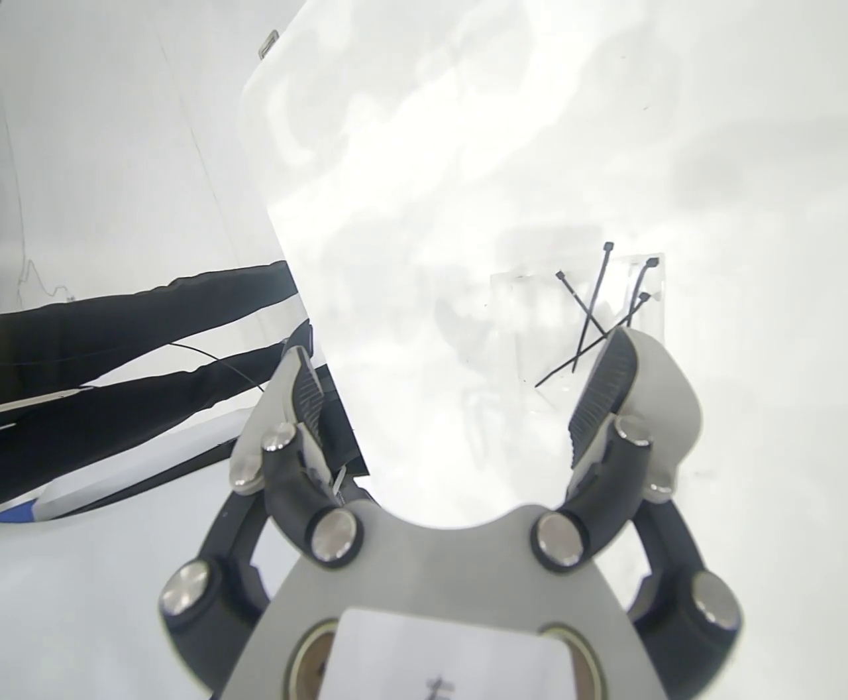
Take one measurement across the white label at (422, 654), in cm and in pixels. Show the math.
Physical span ~ 3.4 cm
Edge pixels: (330, 654), (570, 654)
Apparent span = 570 - 330 = 240 px
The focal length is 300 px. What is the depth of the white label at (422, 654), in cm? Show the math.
Depth = focal length * physical span / apparent span = 300 * 3.4 / 240 = 4.2 cm
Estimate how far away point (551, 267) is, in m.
0.207
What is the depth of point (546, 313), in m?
0.213
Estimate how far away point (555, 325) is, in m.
0.211
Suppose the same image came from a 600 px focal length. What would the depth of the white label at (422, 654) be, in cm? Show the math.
Depth = focal length * physical span / apparent span = 600 * 3.4 / 240 = 8.5 cm
